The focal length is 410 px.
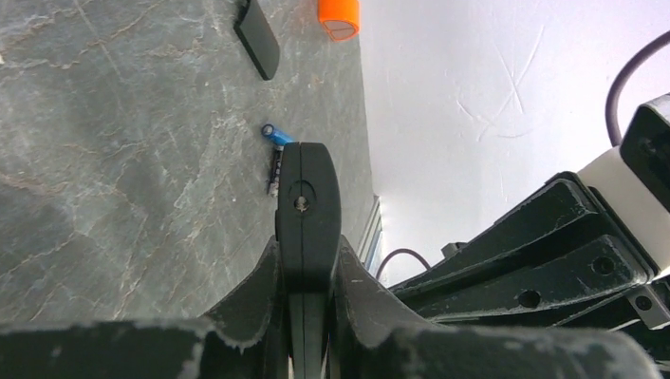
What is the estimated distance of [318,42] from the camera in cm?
44.6

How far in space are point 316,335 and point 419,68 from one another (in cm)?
65.1

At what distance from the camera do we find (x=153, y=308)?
193 millimetres

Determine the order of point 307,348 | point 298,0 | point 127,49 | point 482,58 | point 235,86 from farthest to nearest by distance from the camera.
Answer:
point 482,58
point 298,0
point 235,86
point 127,49
point 307,348

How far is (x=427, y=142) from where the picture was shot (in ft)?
2.417

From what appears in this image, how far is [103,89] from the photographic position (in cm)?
16.6

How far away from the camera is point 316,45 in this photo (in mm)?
441

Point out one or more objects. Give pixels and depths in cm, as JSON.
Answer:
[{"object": "remote", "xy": [307, 200], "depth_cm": 9.0}, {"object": "cap", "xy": [338, 14], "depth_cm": 45.0}, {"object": "slim black bar", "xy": [257, 47], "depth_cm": 29.4}]

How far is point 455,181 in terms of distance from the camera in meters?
0.756

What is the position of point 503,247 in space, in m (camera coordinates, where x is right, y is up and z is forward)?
(0.081, -0.028, 0.200)

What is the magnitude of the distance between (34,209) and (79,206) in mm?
18

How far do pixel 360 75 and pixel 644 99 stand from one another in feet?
1.410

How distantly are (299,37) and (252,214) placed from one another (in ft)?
0.630

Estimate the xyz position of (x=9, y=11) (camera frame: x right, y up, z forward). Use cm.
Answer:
(-10.7, 5.8, 12.9)

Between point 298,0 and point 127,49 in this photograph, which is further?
point 298,0

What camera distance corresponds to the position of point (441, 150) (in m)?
0.738

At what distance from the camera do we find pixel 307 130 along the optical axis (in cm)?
41.1

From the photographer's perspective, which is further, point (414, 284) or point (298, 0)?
point (298, 0)
